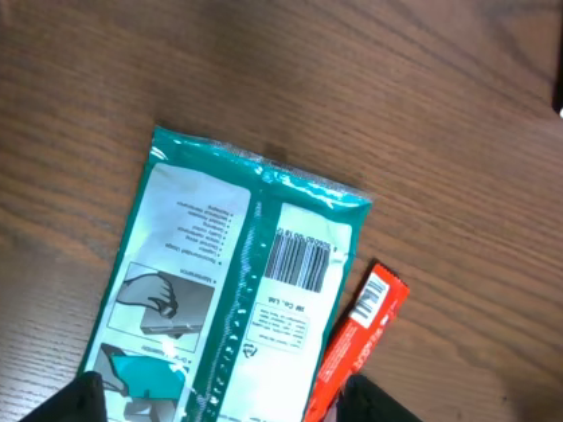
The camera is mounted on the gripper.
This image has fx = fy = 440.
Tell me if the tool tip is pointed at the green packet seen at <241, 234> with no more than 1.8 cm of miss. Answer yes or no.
No
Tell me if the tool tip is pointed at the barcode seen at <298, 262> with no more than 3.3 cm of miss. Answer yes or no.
No
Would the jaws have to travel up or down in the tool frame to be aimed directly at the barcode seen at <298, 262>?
Down
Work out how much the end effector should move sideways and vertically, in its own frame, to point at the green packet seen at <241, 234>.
Right 1.3 cm and down 3.6 cm
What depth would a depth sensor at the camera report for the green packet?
25.6 cm
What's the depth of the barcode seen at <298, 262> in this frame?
26.0 cm
